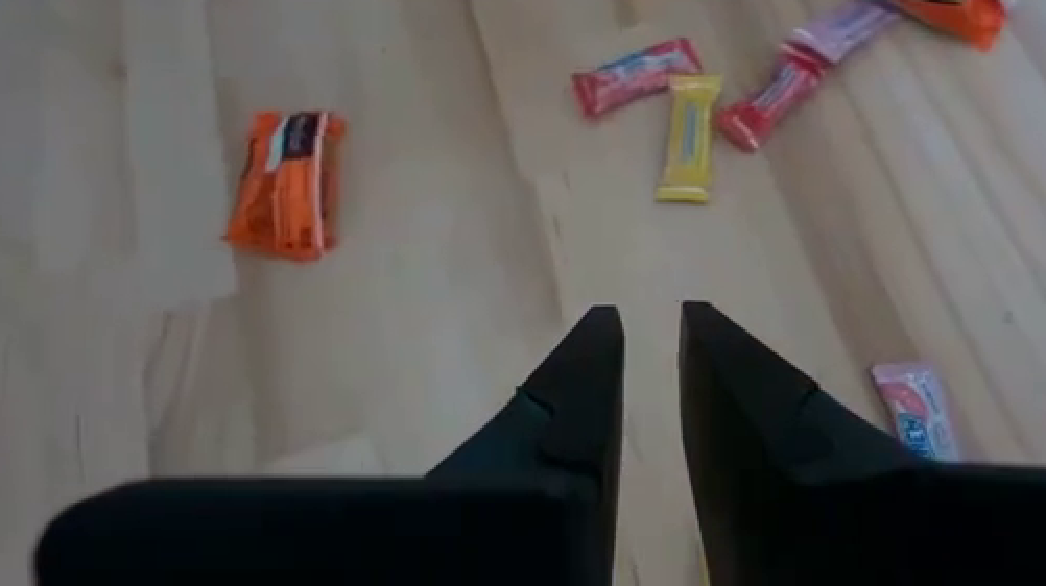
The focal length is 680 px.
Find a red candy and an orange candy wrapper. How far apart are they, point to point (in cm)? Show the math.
Red candy: pixel (629, 78), depth ~ 32.5 cm
Orange candy wrapper: pixel (284, 213), depth ~ 30.2 cm
Offset in the image plane ~ 16.9 cm
Depth offset = 32.5 - 30.2 = 2.3 cm
Total distance = sqrt(offset in the image plane**2 + depth offset**2) = sqrt(16.9**2 + 2.3**2) = 17.1 cm
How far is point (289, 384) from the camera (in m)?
0.293
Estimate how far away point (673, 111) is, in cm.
31.8
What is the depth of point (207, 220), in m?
0.322
